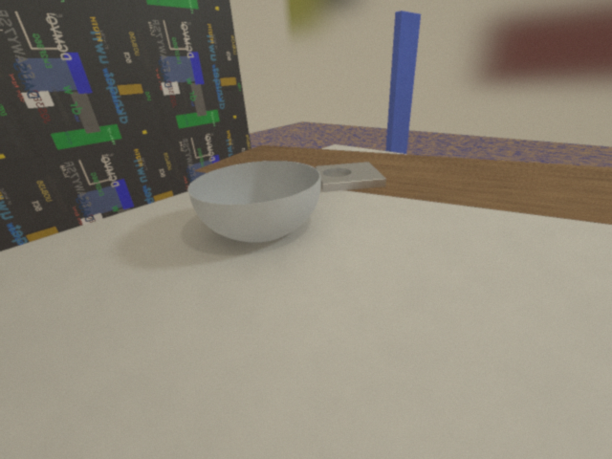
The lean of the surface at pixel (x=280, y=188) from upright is 31 degrees.
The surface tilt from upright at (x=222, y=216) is 6 degrees.
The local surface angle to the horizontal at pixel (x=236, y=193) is 59 degrees.
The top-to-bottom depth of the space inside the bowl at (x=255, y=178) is 2 inches.
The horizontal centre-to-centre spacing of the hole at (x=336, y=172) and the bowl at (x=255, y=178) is 7 inches.
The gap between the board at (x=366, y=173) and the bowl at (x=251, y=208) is 2 inches.
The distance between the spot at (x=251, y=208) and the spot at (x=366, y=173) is 9 inches.
